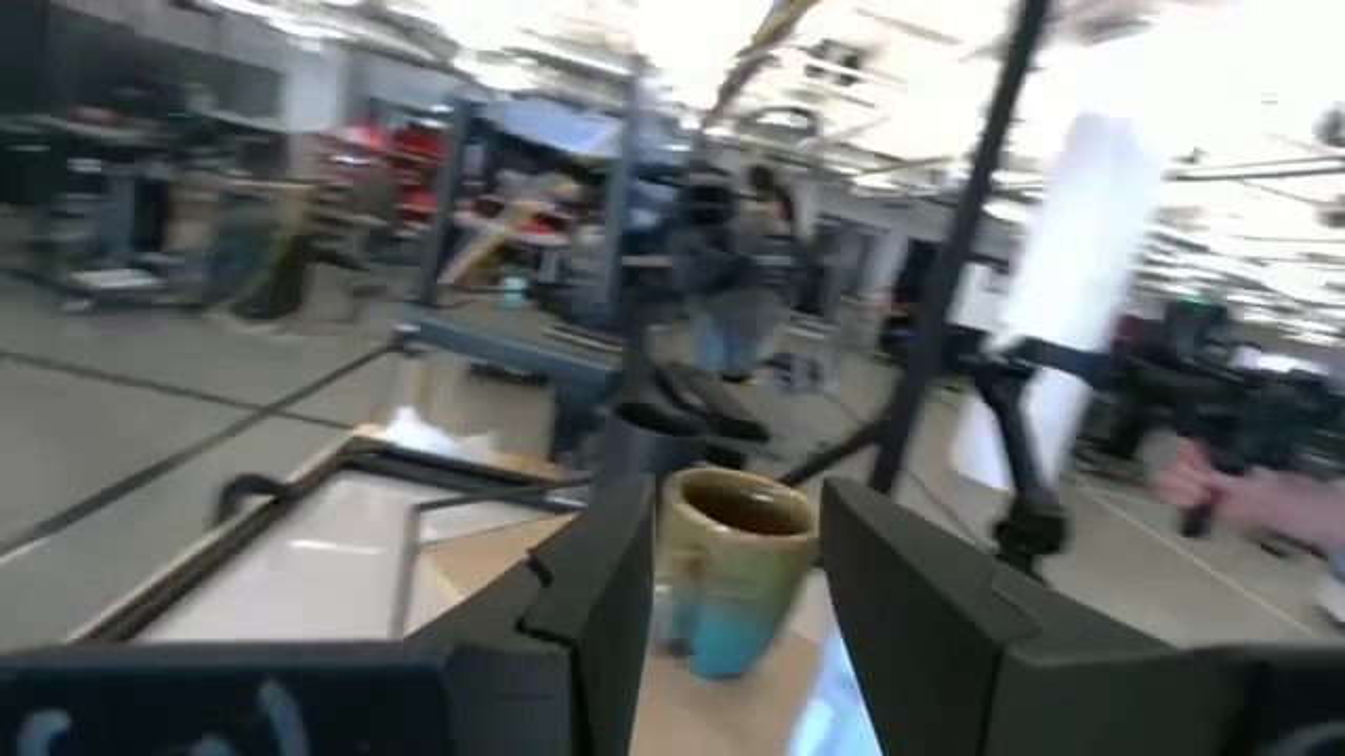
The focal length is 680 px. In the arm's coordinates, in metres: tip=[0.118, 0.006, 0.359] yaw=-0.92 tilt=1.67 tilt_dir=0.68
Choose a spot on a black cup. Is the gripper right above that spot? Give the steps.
Black cup: at (639, 437)
Spot straight below the gripper: below the picture
Error right in the picture ~ -0.013 m
Error up in the picture ~ 0.342 m
Picture right, in the arm's axes = (cos(yaw), sin(yaw)) = (cos(-0.92), sin(-0.92)) = (0.606, -0.796)
Picture up, in the arm's axes = (-sin(yaw), cos(yaw)) = (0.796, 0.606)
Move = error right * picture right + error up * picture up = -0.013 * (0.606, -0.796) + 0.342 * (0.796, 0.606) = (0.264, 0.218) m
New position = tip + move = (0.118, 0.006) + (0.264, 0.218) = (0.382, 0.224) m
Distance to move = sqrt(0.264**2 + 0.218**2) = 0.342 m
Lined up (within 0.02 m)? 0.342 >= 0.02, so no
